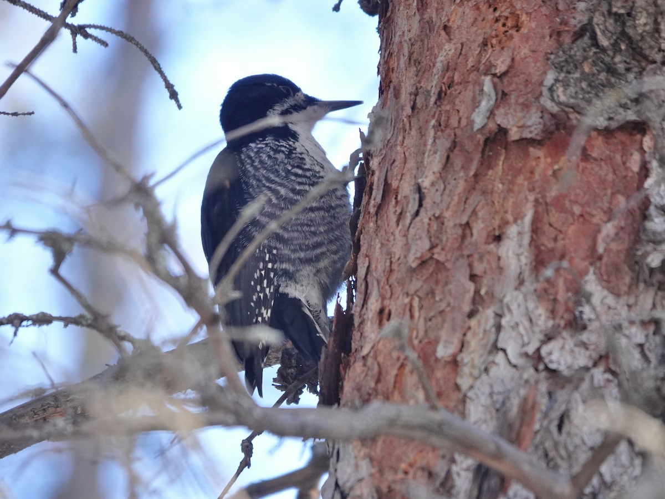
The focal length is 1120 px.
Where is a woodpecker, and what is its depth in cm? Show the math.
Position in the image: (302, 239)
Edges: (262, 393), (270, 74)
Size in pixels = √((270 - 262)² + (393 - 74)²) = 319 px
True size ≈ 16.8 cm
Distance from the camera = focal length · true size / size in pixels = 1120 · 16.8 / 319 = 59.0 cm
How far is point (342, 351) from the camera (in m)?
0.396
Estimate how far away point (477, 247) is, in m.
0.372
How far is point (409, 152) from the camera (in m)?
0.397
